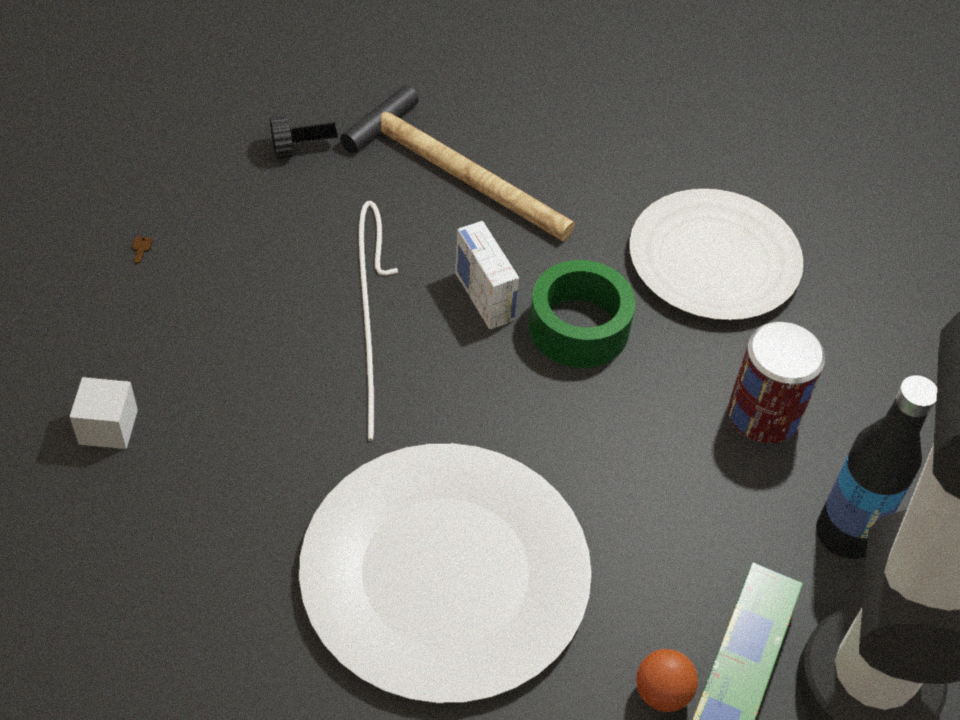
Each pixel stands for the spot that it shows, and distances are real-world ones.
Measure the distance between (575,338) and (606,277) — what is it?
0.294 feet

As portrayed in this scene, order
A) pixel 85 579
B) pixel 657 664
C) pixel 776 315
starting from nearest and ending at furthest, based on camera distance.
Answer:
pixel 657 664 < pixel 85 579 < pixel 776 315

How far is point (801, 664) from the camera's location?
1220 millimetres

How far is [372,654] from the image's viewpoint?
121.4cm

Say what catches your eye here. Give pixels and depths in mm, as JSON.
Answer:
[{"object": "hammer", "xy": [449, 161], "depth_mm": 1573}, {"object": "bolt", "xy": [297, 135], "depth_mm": 1579}]

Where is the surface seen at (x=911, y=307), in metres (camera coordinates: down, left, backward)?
(-0.057, -0.469, -1.504)

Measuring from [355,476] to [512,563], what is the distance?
0.172 metres

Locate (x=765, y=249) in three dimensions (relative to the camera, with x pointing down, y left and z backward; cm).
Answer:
(-12.3, -31.7, -153.6)

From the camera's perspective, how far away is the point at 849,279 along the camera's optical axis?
1.524 meters

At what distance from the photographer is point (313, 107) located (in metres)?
1.648

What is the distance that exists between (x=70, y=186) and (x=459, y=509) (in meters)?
0.602

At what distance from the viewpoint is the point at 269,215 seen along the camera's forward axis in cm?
153.9

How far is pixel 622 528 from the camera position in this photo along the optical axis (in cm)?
131.8

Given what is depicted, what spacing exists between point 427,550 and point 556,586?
125 mm

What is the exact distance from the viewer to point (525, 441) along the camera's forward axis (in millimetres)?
1373

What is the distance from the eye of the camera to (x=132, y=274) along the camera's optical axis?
1.478m

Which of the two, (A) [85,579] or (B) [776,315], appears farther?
(B) [776,315]

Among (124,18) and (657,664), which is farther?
(124,18)
